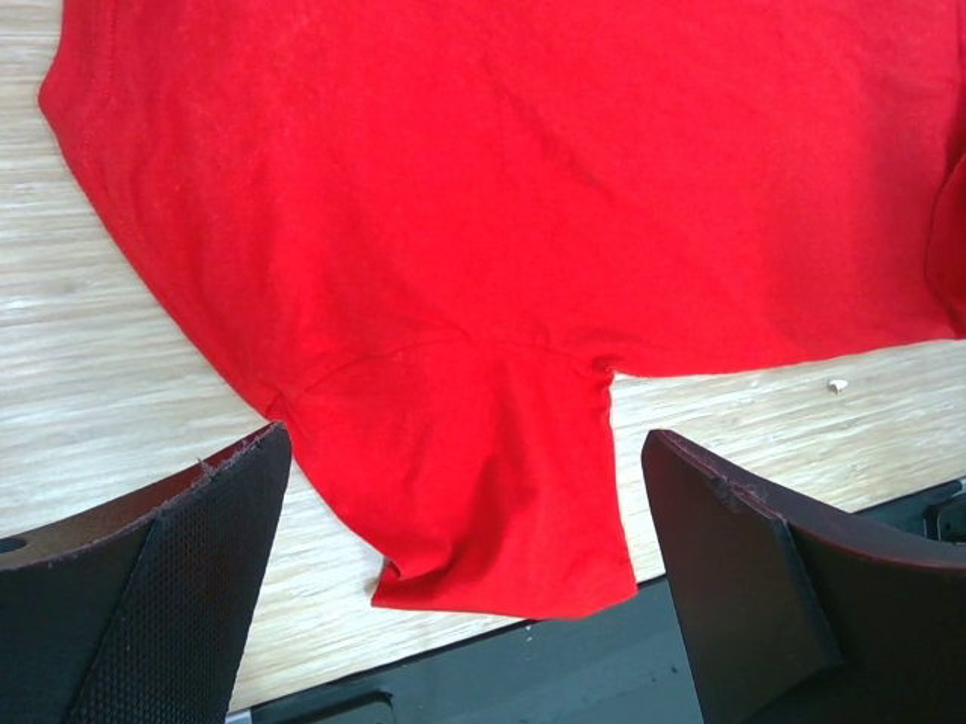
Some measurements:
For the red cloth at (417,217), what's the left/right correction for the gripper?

31 mm left

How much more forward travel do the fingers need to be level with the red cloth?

Approx. 181 mm

